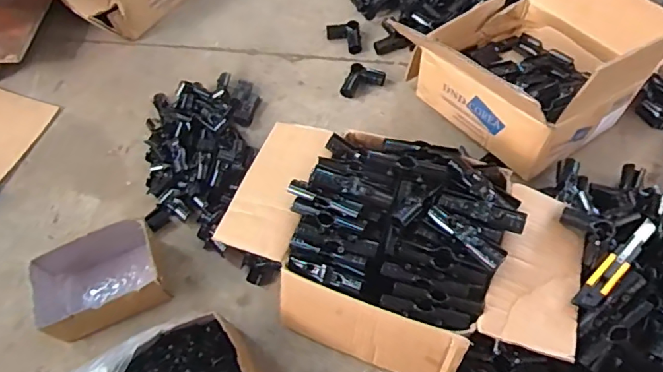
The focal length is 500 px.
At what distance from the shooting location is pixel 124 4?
3.966ft

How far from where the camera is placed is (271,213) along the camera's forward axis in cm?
84.5

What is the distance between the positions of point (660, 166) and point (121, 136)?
3.744 ft

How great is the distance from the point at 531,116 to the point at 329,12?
0.620 metres

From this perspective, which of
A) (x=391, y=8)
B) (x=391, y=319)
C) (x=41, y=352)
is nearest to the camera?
(x=391, y=319)

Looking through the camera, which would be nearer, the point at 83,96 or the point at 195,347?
the point at 195,347

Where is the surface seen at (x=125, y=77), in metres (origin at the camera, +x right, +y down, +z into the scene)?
(-0.506, -0.267, 1.239)

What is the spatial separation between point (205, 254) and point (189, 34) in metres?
0.622

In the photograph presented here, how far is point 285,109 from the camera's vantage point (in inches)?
44.99

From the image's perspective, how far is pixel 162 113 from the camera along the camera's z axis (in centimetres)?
111.3

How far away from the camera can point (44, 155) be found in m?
1.162

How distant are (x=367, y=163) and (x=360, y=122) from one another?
26.9cm

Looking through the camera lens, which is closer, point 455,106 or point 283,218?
point 283,218

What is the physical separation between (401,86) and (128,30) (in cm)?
69.5

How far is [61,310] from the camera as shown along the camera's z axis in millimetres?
948

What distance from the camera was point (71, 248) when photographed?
0.931 metres

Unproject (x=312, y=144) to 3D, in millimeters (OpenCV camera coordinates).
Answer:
(-33, -72, 882)

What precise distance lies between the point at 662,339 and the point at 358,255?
17.12 inches

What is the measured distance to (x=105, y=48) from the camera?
130.0 centimetres

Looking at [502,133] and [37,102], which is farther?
[37,102]

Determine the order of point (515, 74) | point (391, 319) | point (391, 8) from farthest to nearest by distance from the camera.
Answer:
point (391, 8), point (515, 74), point (391, 319)

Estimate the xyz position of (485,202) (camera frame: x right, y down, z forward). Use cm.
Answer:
(24.5, 2.7, 80.2)

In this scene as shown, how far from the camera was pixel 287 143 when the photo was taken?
2.964 feet
